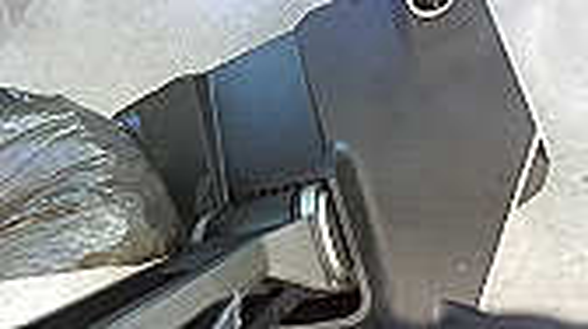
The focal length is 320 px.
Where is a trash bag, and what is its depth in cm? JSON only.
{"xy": [89, 215], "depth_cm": 29.5}
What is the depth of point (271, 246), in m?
0.279
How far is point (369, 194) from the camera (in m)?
0.395
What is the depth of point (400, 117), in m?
0.389
